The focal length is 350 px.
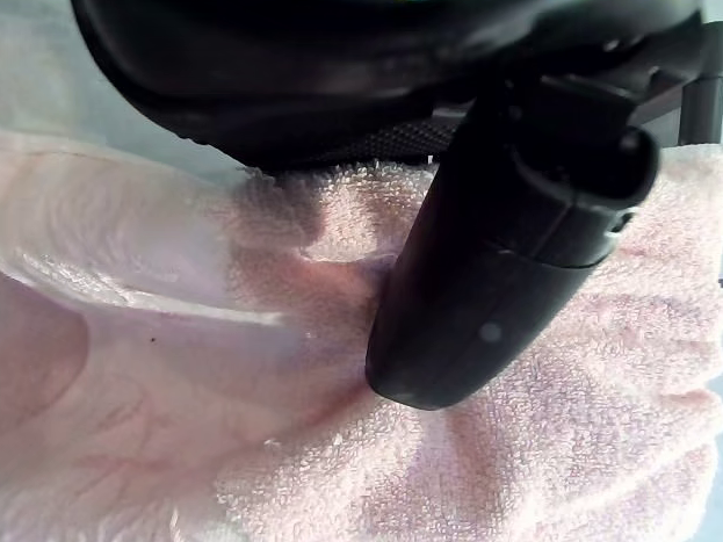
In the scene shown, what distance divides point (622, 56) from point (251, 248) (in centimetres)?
8.8

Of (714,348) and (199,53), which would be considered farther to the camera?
(714,348)

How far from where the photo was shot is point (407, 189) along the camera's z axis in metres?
0.08

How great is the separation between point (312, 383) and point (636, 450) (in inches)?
3.81

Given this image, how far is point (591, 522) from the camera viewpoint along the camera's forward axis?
9.8 centimetres

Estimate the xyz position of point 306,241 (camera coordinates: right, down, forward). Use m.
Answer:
(-0.014, -0.007, 0.091)

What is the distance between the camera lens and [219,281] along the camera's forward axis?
0.353 feet

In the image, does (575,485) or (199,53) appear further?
(575,485)

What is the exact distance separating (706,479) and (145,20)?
17.3 centimetres

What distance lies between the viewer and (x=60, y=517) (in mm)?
108

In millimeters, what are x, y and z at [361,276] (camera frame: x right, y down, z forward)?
(0, 2, 93)

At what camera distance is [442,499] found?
9.7 cm

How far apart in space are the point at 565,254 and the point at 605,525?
102 mm

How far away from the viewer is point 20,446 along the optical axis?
12.1 cm

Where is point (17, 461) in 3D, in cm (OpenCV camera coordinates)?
(-11.3, 6.3, 11.8)

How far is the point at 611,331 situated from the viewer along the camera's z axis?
0.319 ft

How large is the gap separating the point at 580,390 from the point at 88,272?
15.6 centimetres

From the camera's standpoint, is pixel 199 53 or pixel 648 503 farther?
pixel 648 503

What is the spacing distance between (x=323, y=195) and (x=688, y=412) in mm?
124

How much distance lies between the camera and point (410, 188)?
0.08 m

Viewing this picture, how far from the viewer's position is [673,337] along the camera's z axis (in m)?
0.10
